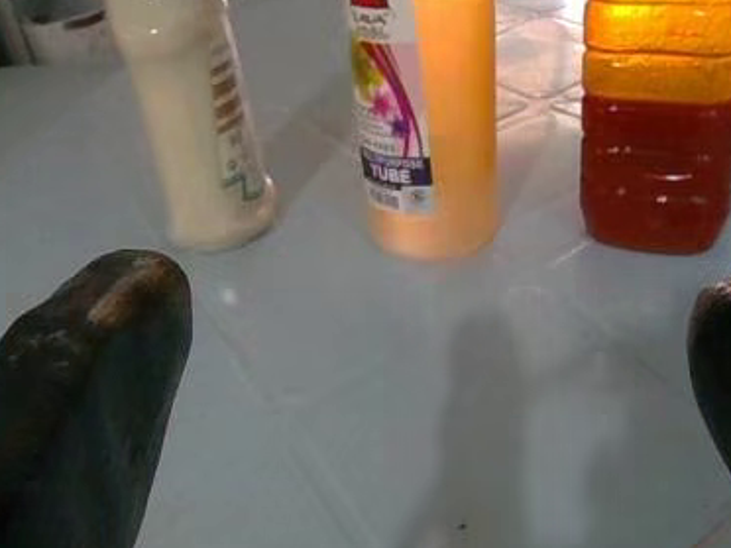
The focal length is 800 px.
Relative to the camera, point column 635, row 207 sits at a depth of 0.333 metres.
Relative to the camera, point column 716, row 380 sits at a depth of 0.095 metres.
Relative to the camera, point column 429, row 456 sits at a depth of 0.266 metres.
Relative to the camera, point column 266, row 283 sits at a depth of 0.361 metres.
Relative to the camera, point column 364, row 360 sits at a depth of 0.311 metres.
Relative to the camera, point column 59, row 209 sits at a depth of 0.431 metres.
